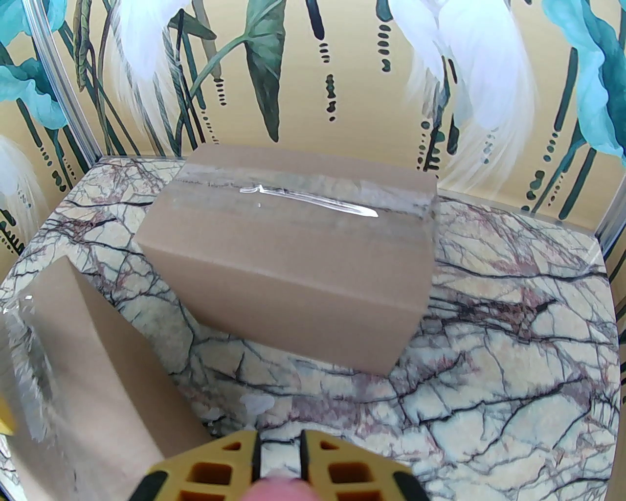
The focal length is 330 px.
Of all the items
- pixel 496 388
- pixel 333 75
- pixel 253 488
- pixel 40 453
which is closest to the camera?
pixel 253 488

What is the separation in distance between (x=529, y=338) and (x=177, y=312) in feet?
1.474

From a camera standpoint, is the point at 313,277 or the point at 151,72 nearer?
the point at 313,277

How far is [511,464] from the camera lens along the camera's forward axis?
0.216 meters

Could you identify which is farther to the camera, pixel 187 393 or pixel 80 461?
pixel 187 393

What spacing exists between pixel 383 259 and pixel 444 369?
0.632 ft

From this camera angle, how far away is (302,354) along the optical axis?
13.26 inches

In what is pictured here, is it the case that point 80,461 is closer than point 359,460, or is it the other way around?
point 359,460

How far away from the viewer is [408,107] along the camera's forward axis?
417mm

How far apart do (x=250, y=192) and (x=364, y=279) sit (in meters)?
0.112

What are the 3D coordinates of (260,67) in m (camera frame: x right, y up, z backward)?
(-0.032, 0.286, -0.446)

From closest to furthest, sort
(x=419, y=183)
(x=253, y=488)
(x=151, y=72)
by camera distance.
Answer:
(x=253, y=488)
(x=419, y=183)
(x=151, y=72)

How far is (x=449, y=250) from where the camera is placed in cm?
40.2

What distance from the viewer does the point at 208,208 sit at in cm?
25.5

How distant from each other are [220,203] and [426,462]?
0.311 meters

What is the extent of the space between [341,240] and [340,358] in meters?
0.142

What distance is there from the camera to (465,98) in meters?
0.364

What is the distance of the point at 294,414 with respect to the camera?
304mm

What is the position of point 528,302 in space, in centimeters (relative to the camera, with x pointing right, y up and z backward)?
(32.5, -6.4, -33.1)

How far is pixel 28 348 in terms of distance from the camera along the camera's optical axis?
0.623 feet

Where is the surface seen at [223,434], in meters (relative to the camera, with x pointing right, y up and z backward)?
(-0.060, -0.187, -0.297)

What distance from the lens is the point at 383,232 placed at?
0.702 feet

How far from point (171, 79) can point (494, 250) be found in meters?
0.601
